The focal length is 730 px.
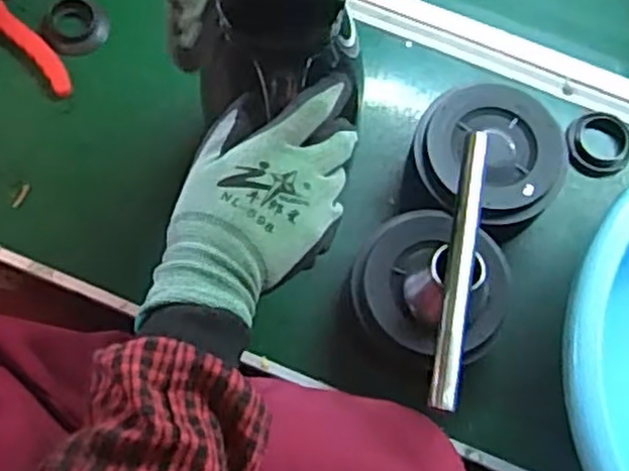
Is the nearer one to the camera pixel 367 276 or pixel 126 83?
pixel 367 276

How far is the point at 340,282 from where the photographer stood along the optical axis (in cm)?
62.5

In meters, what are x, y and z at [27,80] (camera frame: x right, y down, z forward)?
(-0.261, -0.141, 0.671)

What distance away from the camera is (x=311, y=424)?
0.502 m

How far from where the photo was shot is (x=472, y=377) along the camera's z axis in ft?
1.993

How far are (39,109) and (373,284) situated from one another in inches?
13.60

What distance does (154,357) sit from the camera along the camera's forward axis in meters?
0.355

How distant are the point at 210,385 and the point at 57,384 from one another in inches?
7.02

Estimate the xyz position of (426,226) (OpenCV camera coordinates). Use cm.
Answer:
(8.7, -0.7, 57.2)

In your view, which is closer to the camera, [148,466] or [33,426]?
[148,466]

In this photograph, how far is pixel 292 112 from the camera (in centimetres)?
44.0

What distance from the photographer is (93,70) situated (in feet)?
2.223

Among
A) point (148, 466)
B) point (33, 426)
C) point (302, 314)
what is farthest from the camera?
point (302, 314)

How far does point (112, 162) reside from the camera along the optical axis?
644 millimetres

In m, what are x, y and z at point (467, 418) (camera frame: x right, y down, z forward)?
(0.125, 0.148, 0.594)

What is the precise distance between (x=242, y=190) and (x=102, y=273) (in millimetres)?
249

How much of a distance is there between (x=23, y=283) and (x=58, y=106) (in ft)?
0.541

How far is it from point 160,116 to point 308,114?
0.854ft

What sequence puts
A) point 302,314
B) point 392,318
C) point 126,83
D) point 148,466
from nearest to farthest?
point 148,466, point 392,318, point 302,314, point 126,83

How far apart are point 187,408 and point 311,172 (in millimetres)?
163

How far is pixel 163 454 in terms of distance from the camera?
13.00 inches

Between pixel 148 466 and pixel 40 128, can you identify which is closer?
pixel 148 466

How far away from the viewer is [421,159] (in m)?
0.592
